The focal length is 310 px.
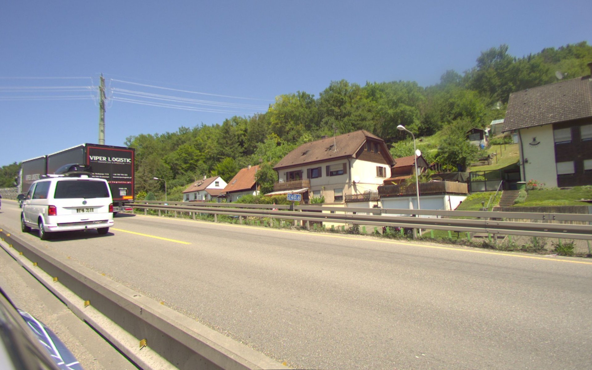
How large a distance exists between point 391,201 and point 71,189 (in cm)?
2599

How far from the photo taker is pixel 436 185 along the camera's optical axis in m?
26.0

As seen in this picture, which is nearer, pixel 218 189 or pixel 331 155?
pixel 331 155

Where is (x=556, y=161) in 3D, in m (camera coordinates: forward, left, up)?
(26.44, -22.73, 1.88)

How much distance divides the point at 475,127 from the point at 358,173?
1266 inches

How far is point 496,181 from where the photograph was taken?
2845 cm

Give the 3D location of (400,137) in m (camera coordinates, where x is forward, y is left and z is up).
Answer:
(71.47, -25.32, 10.53)

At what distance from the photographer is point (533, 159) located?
27.5m

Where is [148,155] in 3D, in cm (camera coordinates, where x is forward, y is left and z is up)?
(1759, 818, 159)

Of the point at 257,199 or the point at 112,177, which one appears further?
the point at 257,199

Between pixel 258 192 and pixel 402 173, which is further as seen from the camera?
pixel 258 192

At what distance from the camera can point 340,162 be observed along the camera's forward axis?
34651 mm

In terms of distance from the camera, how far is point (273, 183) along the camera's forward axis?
1811 inches

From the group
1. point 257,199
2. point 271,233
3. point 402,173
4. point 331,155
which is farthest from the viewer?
point 257,199

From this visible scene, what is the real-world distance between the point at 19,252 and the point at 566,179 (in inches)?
1375

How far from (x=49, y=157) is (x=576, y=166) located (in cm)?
4057

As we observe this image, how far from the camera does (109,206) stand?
883 cm

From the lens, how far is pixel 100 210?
870 cm

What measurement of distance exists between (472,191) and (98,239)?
31.0 m

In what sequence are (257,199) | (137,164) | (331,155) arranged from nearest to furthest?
1. (137,164)
2. (331,155)
3. (257,199)

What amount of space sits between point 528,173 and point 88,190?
33.2m

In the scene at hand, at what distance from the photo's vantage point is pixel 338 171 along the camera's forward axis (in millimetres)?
34936

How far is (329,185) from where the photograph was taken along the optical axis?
117 ft
